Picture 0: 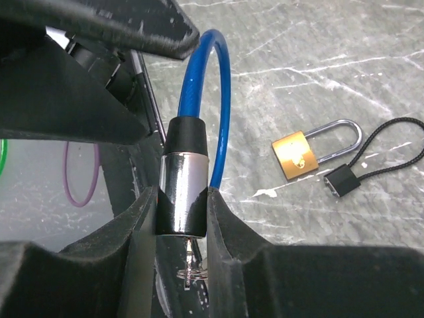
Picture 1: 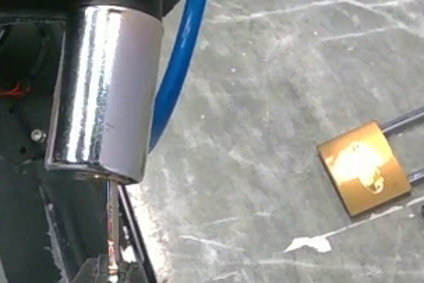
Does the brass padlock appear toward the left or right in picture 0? Right
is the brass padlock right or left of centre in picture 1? Right
